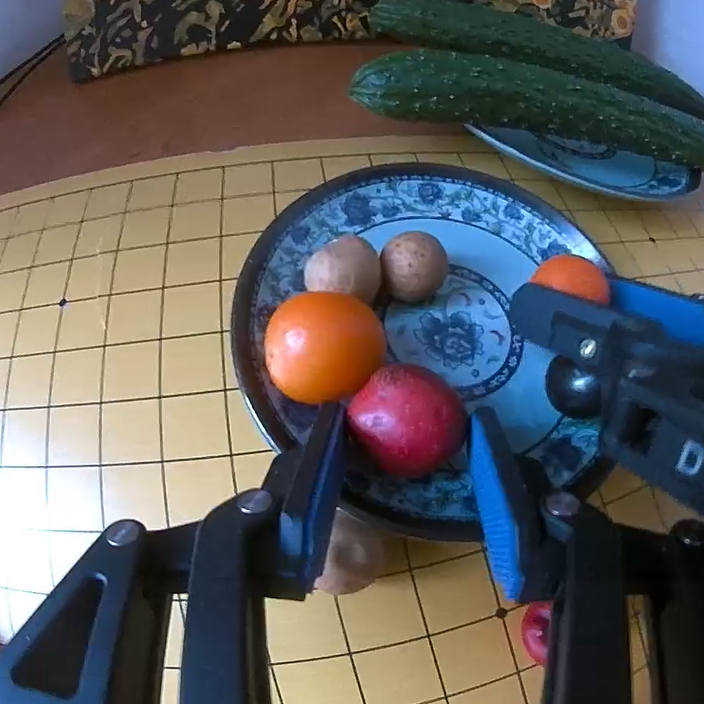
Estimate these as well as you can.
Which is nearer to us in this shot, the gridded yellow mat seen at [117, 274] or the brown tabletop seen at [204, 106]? The gridded yellow mat
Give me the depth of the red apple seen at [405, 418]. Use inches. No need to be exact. 4in
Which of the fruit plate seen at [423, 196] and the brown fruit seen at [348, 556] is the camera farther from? The fruit plate
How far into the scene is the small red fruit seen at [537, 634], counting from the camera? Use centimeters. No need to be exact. 9cm
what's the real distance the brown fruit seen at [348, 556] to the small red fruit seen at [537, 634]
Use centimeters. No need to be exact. 6cm
